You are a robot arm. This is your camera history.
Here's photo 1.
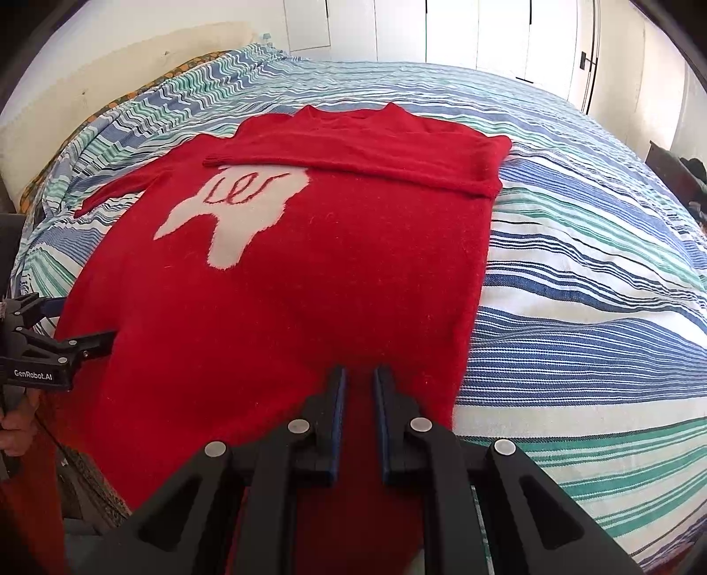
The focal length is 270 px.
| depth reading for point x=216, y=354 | 10.5 cm |
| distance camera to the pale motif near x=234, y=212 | 16.2 cm |
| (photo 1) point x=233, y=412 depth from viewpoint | 9.3 cm |
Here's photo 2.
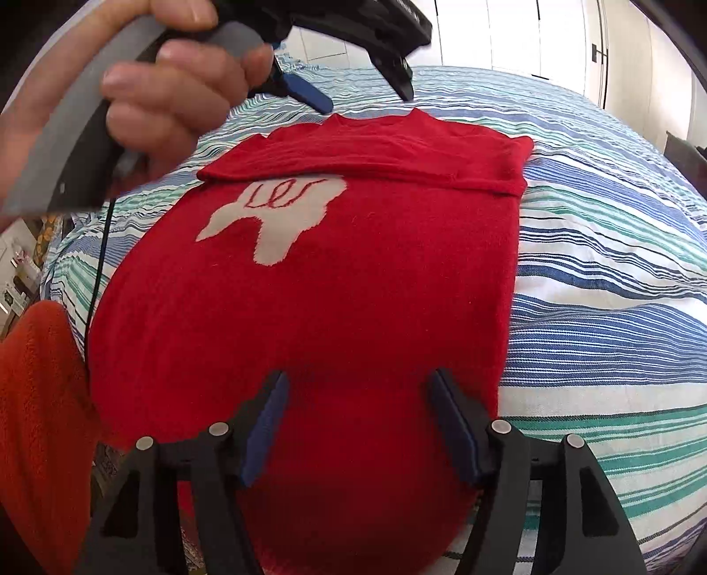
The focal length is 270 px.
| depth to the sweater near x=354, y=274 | 13.4 cm |
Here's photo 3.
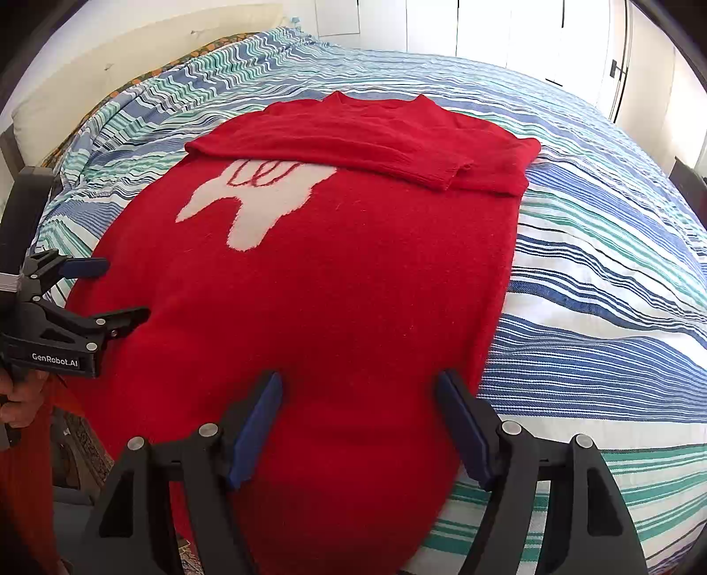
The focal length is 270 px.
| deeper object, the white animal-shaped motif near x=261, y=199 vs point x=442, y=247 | the white animal-shaped motif near x=261, y=199 |
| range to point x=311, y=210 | 14.8 cm |
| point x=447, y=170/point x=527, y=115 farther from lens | point x=527, y=115 |
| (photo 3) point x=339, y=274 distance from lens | 12.1 cm |
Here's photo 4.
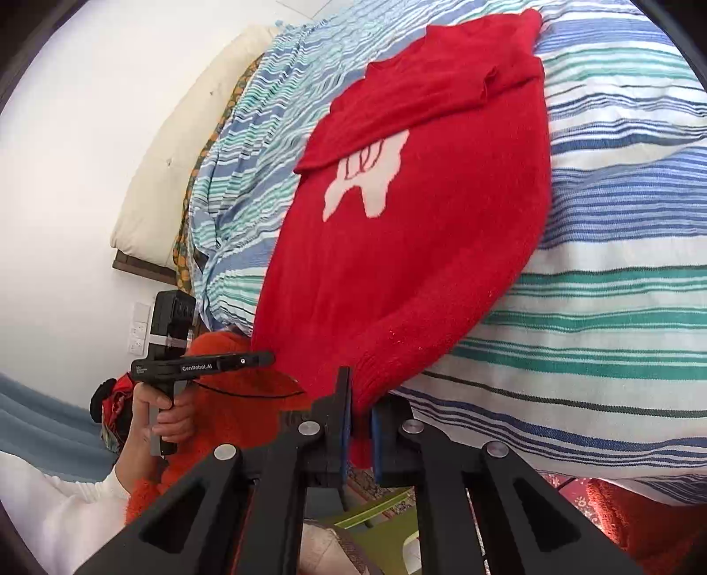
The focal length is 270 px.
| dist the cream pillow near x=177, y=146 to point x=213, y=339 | 107.1 cm |
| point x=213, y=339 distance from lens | 42.4 cm |
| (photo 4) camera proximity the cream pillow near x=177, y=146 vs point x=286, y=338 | point x=286, y=338 |
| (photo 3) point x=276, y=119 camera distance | 27.2 cm |
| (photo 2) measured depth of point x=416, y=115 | 31.0 cm |
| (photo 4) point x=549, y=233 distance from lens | 10.9 cm |
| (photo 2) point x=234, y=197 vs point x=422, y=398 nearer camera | point x=422, y=398 |
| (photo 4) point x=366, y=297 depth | 20.4 cm |
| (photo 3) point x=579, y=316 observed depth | 10.4 cm |
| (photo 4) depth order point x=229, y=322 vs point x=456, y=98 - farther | point x=229, y=322 |
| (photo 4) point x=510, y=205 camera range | 12.7 cm |
